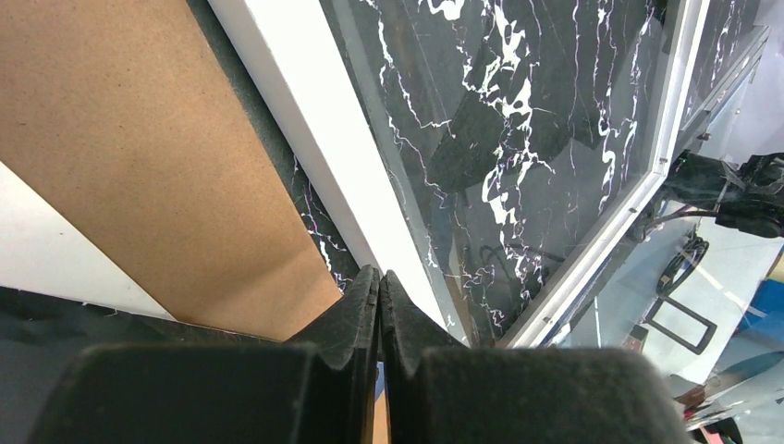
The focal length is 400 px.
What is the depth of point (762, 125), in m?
0.756
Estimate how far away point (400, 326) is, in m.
0.088
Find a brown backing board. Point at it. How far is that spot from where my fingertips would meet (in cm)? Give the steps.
Where the fingertips would meet: at (378, 273), depth ≈ 14.9 cm
Brown backing board: at (128, 141), depth ≈ 10.8 cm
Ahead = object depth − fingertip depth = 10.8 − 14.9 = -4.1 cm
Right of the fingertips ≈ -6.8 cm
Down from the fingertips ≈ -4.1 cm
Straight-line distance = √(ahead² + right² + down²) = √((-4.1)² + (-6.8)² + (-4.1)²) = 8.9 cm
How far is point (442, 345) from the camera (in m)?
0.078
